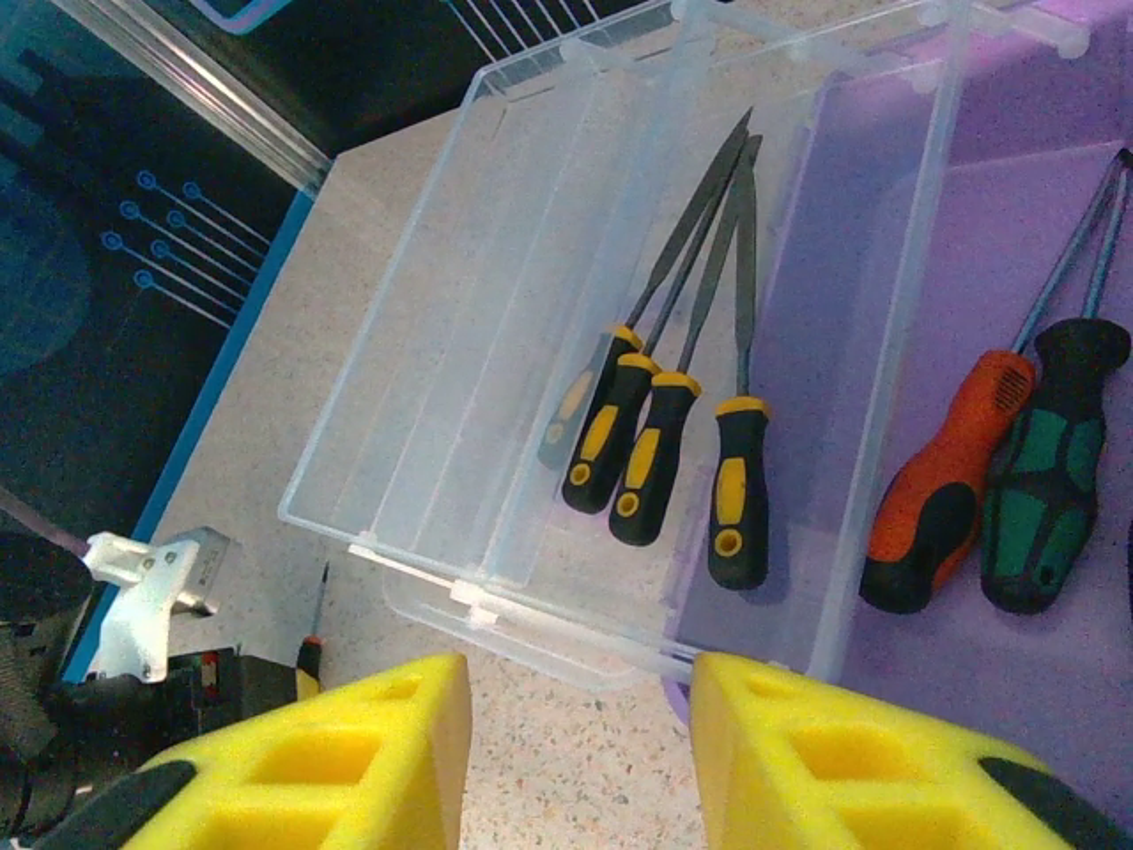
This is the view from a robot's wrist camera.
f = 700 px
<question>Drag the green-handled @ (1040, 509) horizontally toward the nearest side edge of the frame. Which of its sides is at the front, left or right?
Options: left | right</question>
<answer>right</answer>
<question>Pulling the green-handled to centre it in the picture: is the leading edge its right or left side?
Options: left | right</question>
<answer>left</answer>
